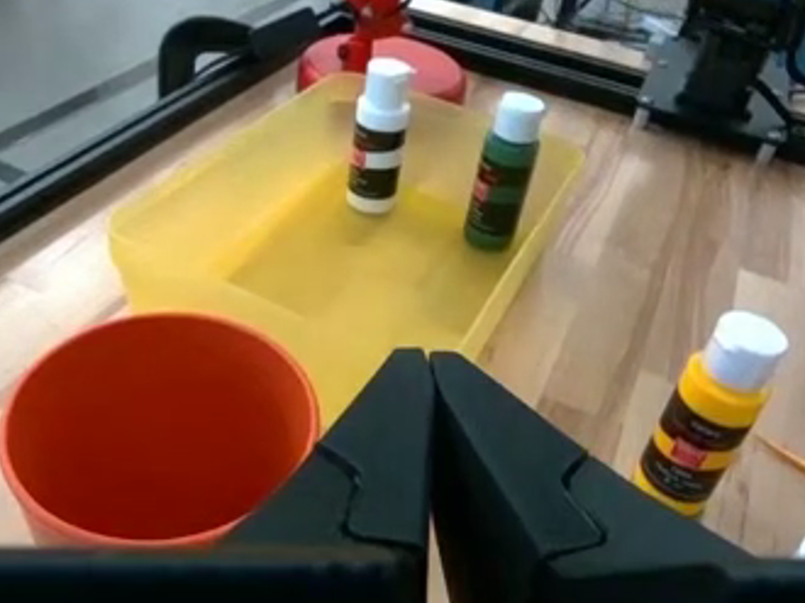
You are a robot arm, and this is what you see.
To be in line with the yellow tray seen at [240, 242], the fingertips should slide 3.2 in to the left.
The approach-axis offset between the TCP and the yellow tray seen at [240, 242] is 14.6 in.
